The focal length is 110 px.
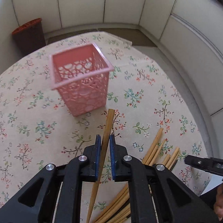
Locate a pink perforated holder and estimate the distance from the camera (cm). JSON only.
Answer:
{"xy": [80, 80], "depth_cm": 11.6}

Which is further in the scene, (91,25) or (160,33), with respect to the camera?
(91,25)

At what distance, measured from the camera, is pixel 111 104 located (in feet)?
0.700

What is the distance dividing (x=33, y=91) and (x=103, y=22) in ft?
3.363

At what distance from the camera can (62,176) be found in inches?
2.36

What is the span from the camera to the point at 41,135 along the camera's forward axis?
0.561 feet

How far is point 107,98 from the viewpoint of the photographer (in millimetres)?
218

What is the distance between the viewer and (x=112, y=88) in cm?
22.9

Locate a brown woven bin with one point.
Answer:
[28,34]

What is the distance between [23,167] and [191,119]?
41.4 cm

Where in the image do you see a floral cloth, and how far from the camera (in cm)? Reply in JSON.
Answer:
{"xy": [140, 96], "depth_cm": 23.1}

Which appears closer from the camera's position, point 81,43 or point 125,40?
point 81,43

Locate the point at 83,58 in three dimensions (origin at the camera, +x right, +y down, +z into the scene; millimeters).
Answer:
(-46, -88, 156)

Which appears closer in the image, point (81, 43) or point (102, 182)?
point (102, 182)

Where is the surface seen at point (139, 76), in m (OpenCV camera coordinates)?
(0.074, -0.088, 0.255)

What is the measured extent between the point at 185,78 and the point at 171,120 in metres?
0.675

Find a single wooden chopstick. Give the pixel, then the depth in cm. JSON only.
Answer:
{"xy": [108, 125], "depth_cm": 11.7}

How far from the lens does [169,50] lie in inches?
26.46

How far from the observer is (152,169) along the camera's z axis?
70 mm

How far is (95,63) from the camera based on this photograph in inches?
6.37

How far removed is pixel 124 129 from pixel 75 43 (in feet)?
0.975
